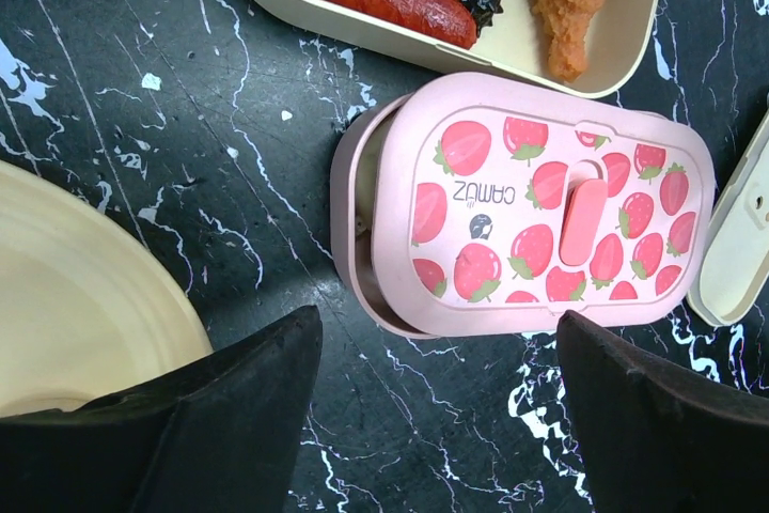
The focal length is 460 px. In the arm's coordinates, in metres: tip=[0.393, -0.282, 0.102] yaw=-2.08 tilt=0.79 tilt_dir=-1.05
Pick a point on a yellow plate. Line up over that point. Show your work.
Yellow plate: pixel (101, 328)
Where the gripper would land: (403, 294)
Error right in the image ~ -0.103 m
Error up in the image ~ -0.013 m
Image right, in the arm's axes = (cos(yaw), sin(yaw)) = (cos(-2.08), sin(-2.08)) = (-0.487, -0.873)
Image up, in the arm's axes = (-sin(yaw), cos(yaw)) = (0.873, -0.487)
Move = error right * image right + error up * image up = -0.103 * (-0.487, -0.873) + (-0.013) * (0.873, -0.487) = (0.039, 0.096) m
New position = tip + move = (0.393, -0.282) + (0.039, 0.096) = (0.432, -0.186) m
Distance to move = sqrt(0.039**2 + 0.096**2) = 0.104 m
Lined up to begin with (within 0.02 m)? 0.104 >= 0.02, so no
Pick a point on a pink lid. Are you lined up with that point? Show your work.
Pink lid: pixel (498, 143)
Where the gripper would land: (403, 294)
Error right in the image ~ 0.041 m
Error up in the image ~ 0.055 m
Image right, in the arm's axes = (cos(yaw), sin(yaw)) = (cos(-2.08), sin(-2.08)) = (-0.487, -0.873)
Image up, in the arm's axes = (-sin(yaw), cos(yaw)) = (0.873, -0.487)
Move = error right * image right + error up * image up = 0.041 * (-0.487, -0.873) + 0.055 * (0.873, -0.487) = (0.028, -0.063) m
New position = tip + move = (0.393, -0.282) + (0.028, -0.063) = (0.421, -0.345) m
Distance to move = sqrt(0.028**2 + (-0.063)**2) = 0.069 m
Lined up (within 0.02 m)? 0.069 >= 0.02, so no
